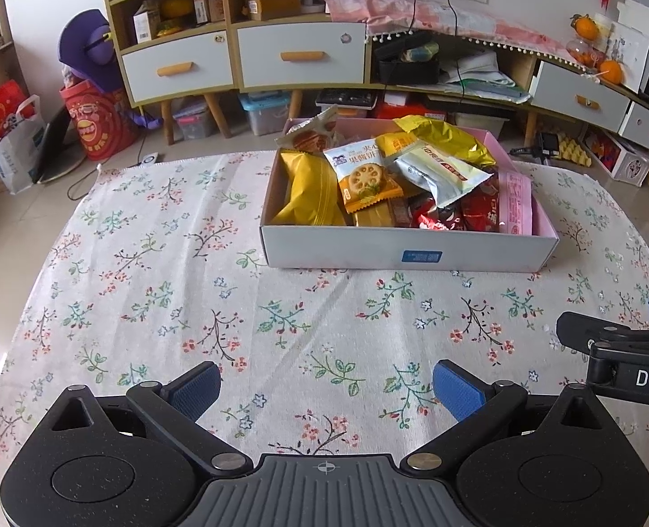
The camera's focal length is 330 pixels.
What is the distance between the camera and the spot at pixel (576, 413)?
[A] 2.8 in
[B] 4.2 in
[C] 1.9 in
[A]

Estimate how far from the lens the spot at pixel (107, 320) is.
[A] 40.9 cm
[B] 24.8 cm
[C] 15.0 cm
[B]

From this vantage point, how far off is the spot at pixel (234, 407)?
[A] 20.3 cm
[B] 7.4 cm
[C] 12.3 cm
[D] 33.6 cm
[A]

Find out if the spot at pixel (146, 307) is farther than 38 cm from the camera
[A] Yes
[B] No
[B]

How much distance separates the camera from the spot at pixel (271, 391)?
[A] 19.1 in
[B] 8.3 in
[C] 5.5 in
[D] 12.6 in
[B]

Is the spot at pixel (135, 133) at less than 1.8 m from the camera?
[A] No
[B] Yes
[B]

